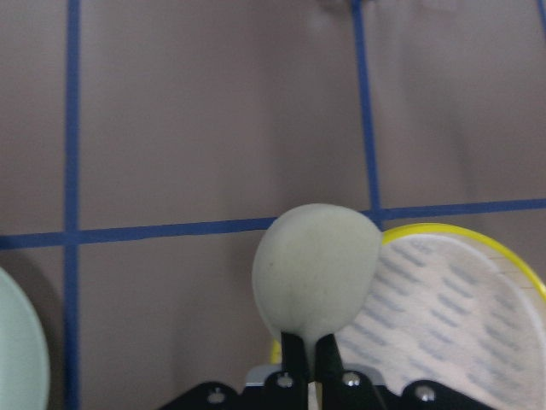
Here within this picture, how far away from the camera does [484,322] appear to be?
319 mm

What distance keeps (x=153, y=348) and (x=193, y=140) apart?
0.159m

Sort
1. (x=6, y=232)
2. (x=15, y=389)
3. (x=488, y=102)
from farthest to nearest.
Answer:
(x=488, y=102), (x=6, y=232), (x=15, y=389)

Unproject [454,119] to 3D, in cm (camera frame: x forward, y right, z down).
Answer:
(37.8, 17.0, -8.2)

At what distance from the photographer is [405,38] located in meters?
0.379

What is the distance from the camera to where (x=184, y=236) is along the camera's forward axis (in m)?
0.302

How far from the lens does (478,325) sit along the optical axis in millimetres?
317

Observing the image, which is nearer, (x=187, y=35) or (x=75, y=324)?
(x=75, y=324)

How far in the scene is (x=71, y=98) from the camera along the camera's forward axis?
300 millimetres

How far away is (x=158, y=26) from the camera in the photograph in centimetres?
32.6

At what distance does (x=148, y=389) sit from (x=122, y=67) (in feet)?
0.800

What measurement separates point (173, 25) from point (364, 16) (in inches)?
6.94

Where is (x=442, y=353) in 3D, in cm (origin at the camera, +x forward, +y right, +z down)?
(30.5, 12.8, 11.5)

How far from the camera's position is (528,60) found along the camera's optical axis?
414 mm

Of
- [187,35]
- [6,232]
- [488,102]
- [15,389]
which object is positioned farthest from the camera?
[488,102]

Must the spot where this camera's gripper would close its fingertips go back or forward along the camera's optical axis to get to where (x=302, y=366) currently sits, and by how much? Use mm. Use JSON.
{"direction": "back", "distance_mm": 36}

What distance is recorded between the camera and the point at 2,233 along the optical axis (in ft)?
0.896

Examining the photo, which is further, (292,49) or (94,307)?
(292,49)

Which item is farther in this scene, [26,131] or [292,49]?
[292,49]

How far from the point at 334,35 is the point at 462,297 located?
25.3 cm

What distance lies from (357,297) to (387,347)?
155 mm

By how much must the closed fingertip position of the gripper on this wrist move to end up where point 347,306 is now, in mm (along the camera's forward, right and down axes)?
(2, 17, -17)

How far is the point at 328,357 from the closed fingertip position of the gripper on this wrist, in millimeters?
32

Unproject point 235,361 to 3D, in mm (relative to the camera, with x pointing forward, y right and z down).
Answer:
(294, -30, 117)

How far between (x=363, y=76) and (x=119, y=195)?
23.6 centimetres

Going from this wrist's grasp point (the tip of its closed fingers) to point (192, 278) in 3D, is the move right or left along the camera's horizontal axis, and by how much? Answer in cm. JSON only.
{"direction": "left", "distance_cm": 7.5}

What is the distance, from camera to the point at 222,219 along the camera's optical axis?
0.311m
